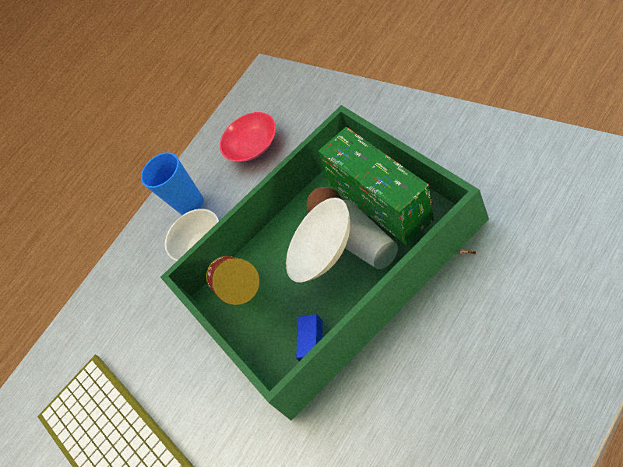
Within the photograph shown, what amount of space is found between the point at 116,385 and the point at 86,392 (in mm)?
55

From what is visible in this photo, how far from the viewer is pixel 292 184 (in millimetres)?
1146

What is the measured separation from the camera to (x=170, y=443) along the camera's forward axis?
994 millimetres

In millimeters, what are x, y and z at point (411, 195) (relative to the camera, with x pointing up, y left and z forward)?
(50, -134, 933)

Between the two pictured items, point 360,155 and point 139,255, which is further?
point 139,255

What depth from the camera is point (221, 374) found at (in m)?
1.039

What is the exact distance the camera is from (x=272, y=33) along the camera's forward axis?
2554 millimetres

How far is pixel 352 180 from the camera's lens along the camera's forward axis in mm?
983

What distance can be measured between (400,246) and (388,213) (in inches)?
3.60

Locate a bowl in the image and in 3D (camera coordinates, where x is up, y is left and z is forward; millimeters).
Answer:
[248,137], at (177, 117, 1287)

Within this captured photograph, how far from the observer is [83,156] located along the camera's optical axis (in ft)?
8.494

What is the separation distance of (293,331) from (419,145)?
364 millimetres

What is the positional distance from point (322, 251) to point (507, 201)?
0.908 feet

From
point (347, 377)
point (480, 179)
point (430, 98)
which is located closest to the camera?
point (347, 377)

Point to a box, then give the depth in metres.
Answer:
(378, 185), 0.955 metres

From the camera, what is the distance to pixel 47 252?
237.9 cm

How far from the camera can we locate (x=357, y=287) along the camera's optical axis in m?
1.026

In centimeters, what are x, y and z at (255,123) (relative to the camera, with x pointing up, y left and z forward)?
(20.3, 10.3, 128.8)

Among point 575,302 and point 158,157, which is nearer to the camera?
point 575,302
